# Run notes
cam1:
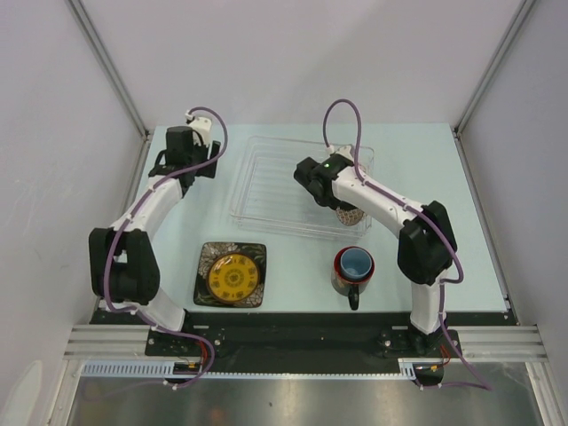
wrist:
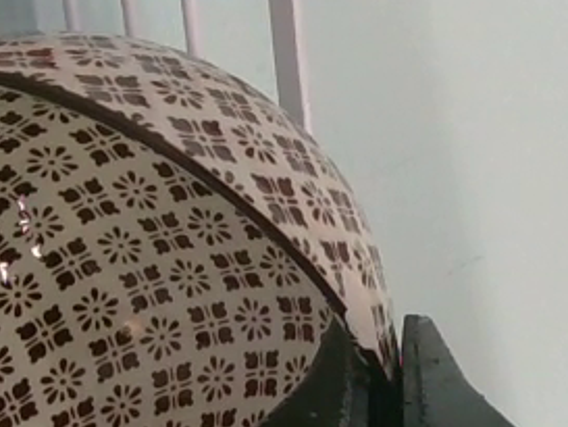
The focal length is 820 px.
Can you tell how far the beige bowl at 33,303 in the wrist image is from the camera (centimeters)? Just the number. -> 19.1
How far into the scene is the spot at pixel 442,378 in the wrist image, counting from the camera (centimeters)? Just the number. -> 11.0
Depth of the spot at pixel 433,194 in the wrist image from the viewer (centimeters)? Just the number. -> 35.3
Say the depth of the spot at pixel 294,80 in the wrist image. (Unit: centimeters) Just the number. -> 31.1
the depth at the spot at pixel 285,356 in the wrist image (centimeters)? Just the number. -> 17.7
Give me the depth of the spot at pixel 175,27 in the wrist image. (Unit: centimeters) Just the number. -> 28.5
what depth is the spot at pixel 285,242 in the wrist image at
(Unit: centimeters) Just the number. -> 11.8
